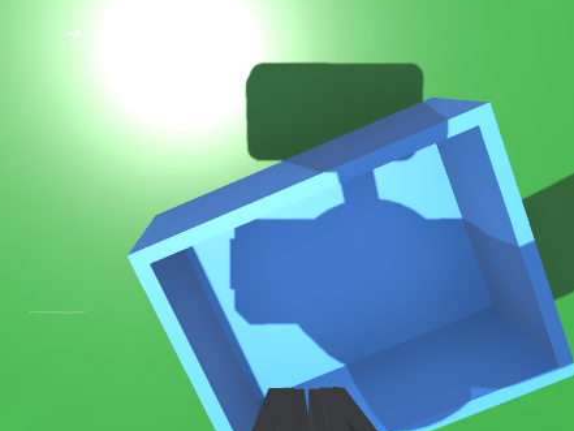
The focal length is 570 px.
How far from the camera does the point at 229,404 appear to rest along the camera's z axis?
235mm

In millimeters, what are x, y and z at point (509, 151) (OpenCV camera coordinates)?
(104, -30, 272)

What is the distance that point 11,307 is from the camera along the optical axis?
10.77 inches

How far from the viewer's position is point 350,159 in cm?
20.5

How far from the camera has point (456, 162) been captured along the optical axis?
0.247 m

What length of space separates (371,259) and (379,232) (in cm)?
1.4

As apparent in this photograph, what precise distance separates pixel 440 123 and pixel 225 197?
0.294 ft

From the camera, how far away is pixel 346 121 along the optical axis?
264 millimetres

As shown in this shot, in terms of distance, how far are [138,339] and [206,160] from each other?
9.5 cm

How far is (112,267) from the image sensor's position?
0.272 metres

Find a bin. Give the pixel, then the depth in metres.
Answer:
(362, 279), 0.279 metres

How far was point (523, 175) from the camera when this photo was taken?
27.5 cm

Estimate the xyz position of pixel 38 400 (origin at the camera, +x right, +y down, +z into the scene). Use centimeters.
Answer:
(-12.6, 9.3, 28.5)

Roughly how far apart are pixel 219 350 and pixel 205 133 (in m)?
0.098

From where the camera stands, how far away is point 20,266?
269 millimetres
